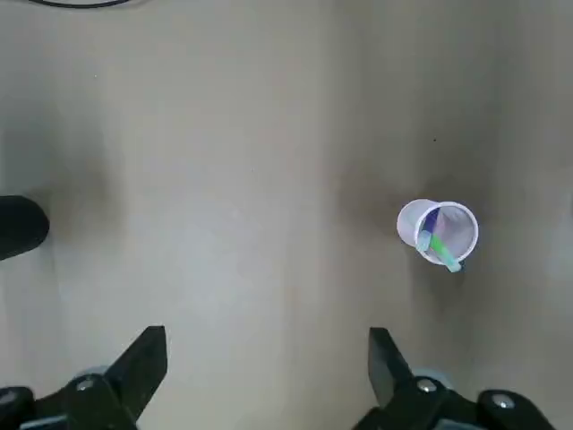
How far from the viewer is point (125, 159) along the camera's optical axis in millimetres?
564

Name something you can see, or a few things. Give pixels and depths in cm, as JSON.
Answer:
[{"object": "pink cup", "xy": [412, 220], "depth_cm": 51.2}]

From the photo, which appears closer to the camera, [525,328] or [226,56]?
[226,56]

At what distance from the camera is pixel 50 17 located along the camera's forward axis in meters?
0.53

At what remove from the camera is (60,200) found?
22.58 inches

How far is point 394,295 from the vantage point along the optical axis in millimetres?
600

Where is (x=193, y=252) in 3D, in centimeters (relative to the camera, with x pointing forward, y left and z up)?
(58.8, 15.9, -5.4)

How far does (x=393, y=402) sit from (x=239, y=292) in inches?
20.73

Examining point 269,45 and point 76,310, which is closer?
point 269,45

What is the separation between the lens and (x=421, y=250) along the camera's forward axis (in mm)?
482

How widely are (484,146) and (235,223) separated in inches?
16.87

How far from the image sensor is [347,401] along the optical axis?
2.068 ft

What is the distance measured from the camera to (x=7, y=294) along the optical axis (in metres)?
0.60

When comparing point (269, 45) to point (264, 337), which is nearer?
point (269, 45)

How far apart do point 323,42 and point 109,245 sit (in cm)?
48.1

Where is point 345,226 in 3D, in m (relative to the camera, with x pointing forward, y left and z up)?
(0.582, -0.095, -0.010)

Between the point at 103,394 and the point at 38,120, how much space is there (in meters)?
0.62

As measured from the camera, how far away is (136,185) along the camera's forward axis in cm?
57.1
